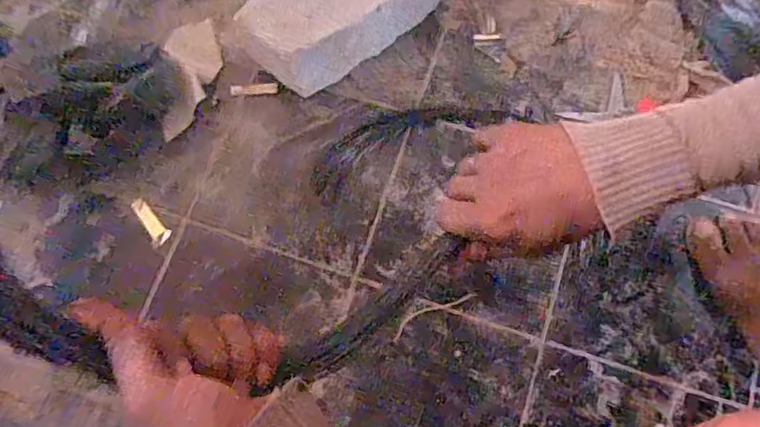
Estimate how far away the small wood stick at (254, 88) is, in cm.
64.1
